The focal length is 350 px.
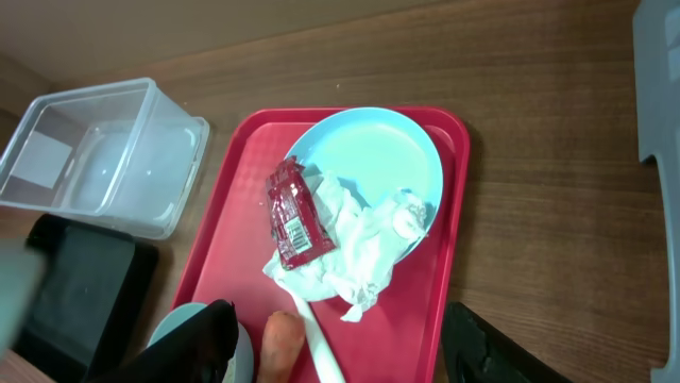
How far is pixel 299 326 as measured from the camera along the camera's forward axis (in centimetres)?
31.6

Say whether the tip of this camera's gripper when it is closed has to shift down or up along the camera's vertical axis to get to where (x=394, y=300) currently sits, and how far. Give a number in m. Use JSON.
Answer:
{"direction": "down", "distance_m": 0.065}

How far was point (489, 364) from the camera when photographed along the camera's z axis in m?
0.067

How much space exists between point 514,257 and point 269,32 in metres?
0.457

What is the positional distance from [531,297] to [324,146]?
0.830 feet

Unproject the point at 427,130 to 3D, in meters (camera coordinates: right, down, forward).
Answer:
(0.095, -0.063, 0.358)

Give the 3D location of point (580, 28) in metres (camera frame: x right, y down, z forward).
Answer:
(0.239, -0.159, 0.334)

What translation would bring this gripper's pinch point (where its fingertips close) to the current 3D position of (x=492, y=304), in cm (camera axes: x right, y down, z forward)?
(12.8, 5.9, 18.7)

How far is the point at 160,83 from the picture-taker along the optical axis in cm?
61.6

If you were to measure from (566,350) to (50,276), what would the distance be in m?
0.693

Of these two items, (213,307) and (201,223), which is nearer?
(213,307)

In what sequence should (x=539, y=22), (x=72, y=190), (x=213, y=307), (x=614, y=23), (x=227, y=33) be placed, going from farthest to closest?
(x=72, y=190) > (x=227, y=33) > (x=539, y=22) > (x=614, y=23) > (x=213, y=307)

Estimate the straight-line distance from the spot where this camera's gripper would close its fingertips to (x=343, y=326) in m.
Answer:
0.247

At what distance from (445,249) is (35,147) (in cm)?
66.3

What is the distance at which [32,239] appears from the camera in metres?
0.545

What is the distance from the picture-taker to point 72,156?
24.22 inches

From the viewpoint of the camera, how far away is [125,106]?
51.4 cm

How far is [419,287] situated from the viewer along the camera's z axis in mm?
308

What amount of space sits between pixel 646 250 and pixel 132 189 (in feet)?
1.648

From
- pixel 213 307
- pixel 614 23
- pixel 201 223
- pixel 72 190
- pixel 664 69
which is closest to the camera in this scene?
pixel 213 307

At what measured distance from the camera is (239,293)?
384 millimetres

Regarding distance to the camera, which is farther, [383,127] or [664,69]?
[383,127]

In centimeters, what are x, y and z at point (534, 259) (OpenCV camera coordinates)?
(16.3, 5.6, 28.1)

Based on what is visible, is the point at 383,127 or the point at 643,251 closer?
the point at 643,251

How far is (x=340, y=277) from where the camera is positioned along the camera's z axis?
29.8 cm

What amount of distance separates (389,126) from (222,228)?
0.779 feet

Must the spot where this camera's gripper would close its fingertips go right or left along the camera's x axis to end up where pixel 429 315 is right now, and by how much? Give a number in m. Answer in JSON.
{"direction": "right", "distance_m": 0.080}
